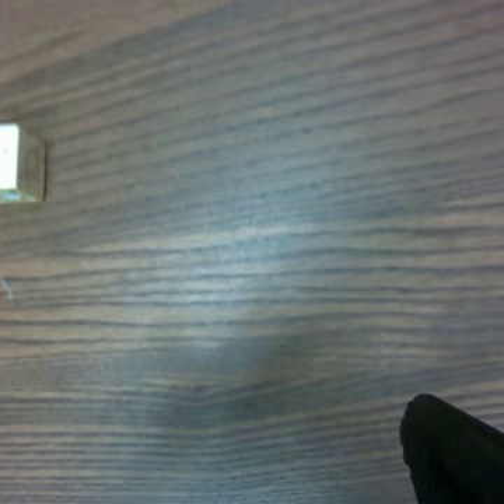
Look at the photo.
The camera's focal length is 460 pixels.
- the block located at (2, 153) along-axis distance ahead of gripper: 0.138 m
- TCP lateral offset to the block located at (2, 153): 0.087 m to the left
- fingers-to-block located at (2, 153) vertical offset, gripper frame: 0.025 m up
